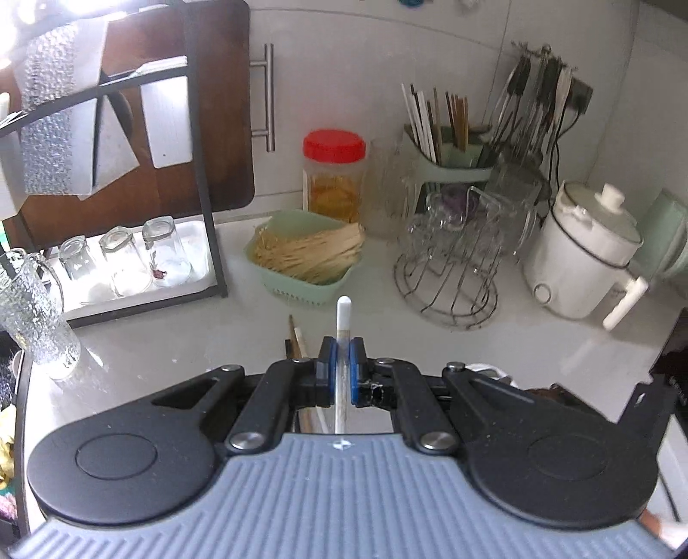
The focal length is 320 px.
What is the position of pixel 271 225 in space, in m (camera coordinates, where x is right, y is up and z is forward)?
(-0.101, 0.064, 0.442)

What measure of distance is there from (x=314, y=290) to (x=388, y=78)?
355 millimetres

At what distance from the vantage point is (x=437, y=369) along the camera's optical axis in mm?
367

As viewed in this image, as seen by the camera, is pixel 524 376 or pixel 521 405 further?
pixel 524 376

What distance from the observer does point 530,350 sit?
399mm

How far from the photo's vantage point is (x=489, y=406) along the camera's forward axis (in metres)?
0.069

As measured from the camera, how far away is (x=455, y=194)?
412 millimetres

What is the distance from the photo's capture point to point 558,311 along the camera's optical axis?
44.6 cm

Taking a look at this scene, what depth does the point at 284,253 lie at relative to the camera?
0.402 m

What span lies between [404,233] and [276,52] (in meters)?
0.312

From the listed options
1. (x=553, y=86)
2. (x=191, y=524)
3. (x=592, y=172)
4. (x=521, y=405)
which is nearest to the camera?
(x=191, y=524)

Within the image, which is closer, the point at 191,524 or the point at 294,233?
the point at 191,524

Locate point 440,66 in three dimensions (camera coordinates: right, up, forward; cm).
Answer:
(16.7, 35.0, 45.7)

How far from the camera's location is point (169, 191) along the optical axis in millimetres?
373

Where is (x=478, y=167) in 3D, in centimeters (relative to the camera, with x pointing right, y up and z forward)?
(24.7, 19.0, 53.5)

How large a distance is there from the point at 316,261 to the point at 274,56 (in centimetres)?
29.0

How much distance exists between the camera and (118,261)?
360mm

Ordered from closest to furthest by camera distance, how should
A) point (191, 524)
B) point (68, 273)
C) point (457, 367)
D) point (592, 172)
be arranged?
point (191, 524)
point (457, 367)
point (68, 273)
point (592, 172)

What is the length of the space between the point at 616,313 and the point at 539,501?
0.560 meters

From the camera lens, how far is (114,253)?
0.346 m

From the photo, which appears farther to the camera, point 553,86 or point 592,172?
point 592,172

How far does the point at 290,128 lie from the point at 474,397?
1.535 feet

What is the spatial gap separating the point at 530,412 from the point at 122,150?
0.370 m
